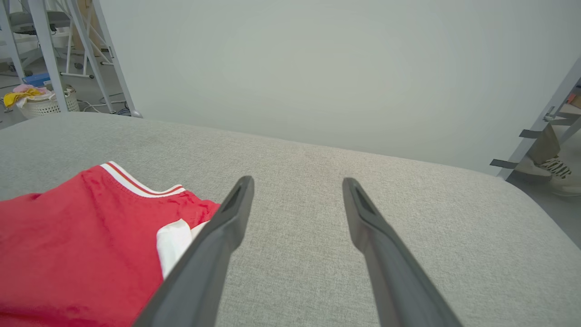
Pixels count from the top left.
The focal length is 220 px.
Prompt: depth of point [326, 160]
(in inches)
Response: 15.4 inches

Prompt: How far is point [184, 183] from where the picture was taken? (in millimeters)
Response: 306 millimeters

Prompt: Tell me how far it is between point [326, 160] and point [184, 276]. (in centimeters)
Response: 34.7 centimeters

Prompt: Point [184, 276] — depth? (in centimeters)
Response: 5.8 centimeters

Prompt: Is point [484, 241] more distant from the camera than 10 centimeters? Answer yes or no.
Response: yes

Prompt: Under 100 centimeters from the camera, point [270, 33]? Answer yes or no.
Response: yes

